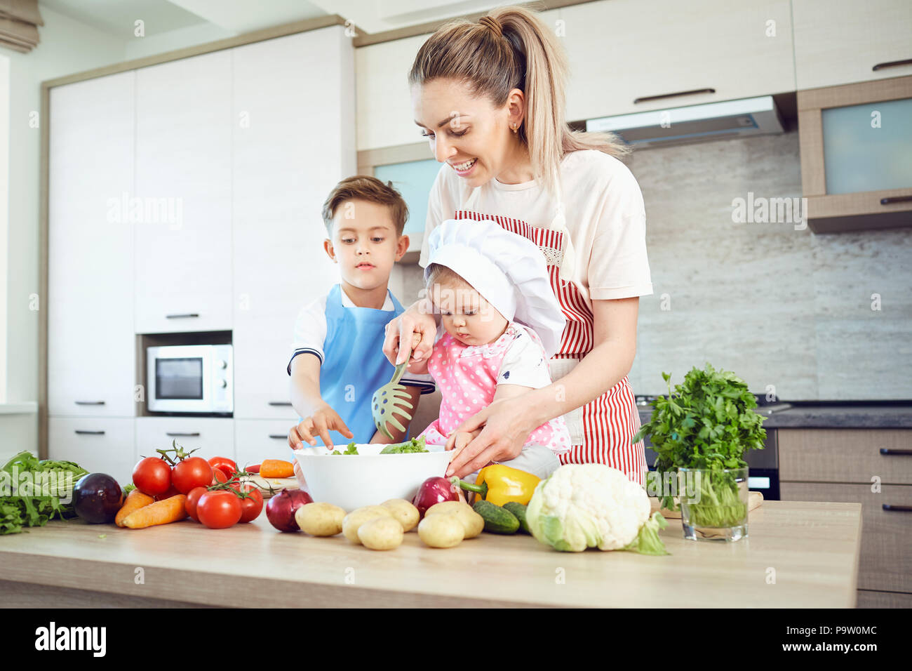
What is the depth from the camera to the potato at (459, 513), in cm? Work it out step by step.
Edges: (433, 505), (482, 530)
Real size across the view ≈ 6.1 cm
Size in pixels = √((482 − 433)² + (530 − 505)²) = 55 px
Focal length ≈ 760 px
Distance = focal length × real size ÷ size in pixels = 760 × 6.1 ÷ 55 = 84.3 cm
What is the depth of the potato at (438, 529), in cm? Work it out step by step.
Edges: (417, 531), (464, 531)
Real size across the view ≈ 4.9 cm
Size in pixels = 464 − 417 = 47 px
Distance = focal length × real size ÷ size in pixels = 760 × 4.9 ÷ 47 = 79.2 cm
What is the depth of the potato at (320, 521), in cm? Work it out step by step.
Edges: (294, 515), (345, 515)
Real size across the view ≈ 5.8 cm
Size in pixels = 345 − 294 = 51 px
Distance = focal length × real size ÷ size in pixels = 760 × 5.8 ÷ 51 = 86.4 cm
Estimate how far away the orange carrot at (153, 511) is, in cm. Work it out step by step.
Edges: (122, 524), (184, 504)
Real size across the view ≈ 8.4 cm
Size in pixels = √((184 − 122)² + (524 − 504)²) = 65 px
Distance = focal length × real size ÷ size in pixels = 760 × 8.4 ÷ 65 = 98.2 cm
